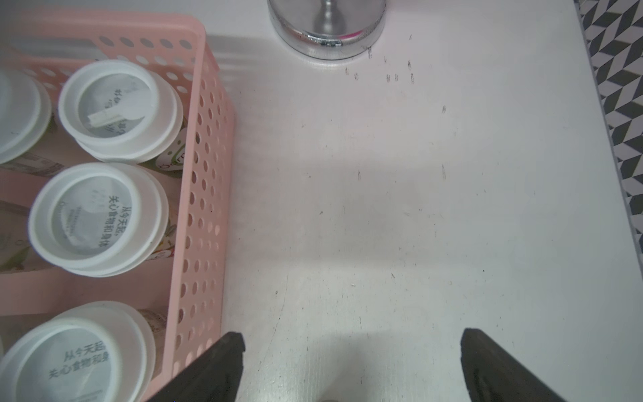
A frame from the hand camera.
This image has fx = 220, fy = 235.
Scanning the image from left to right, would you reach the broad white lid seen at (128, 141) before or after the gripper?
before
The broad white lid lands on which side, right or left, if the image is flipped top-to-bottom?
left
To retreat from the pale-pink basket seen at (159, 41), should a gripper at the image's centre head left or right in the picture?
right
